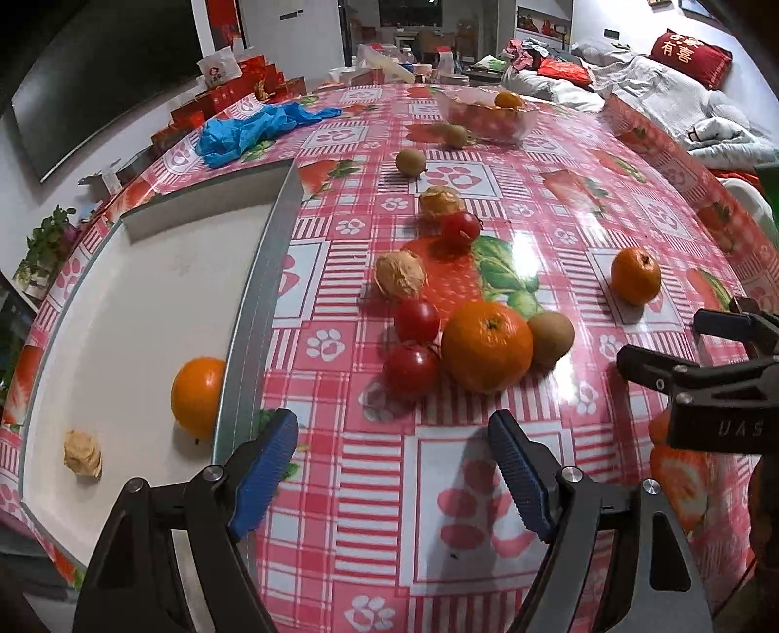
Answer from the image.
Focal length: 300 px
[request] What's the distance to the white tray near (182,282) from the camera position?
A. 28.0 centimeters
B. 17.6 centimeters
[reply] B.
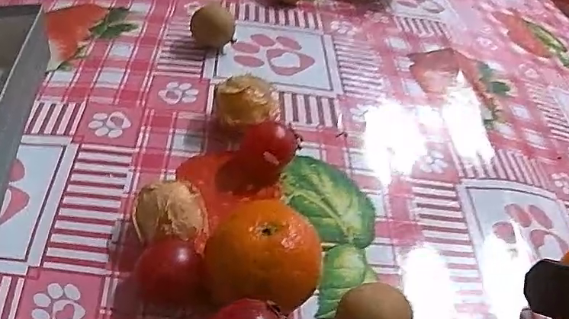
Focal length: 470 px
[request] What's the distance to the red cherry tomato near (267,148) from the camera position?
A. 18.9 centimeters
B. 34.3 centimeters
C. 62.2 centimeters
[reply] A.
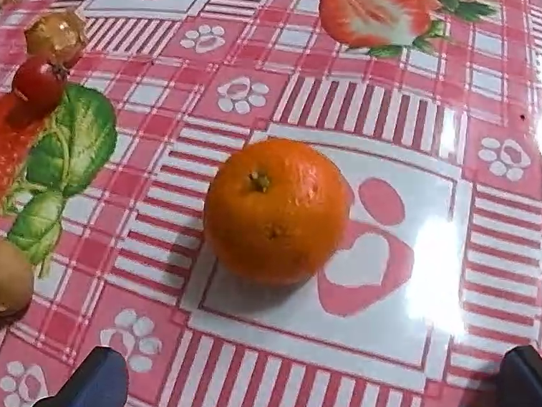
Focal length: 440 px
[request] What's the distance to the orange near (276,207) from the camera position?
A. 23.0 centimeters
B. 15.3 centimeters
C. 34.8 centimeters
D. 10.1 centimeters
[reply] D.
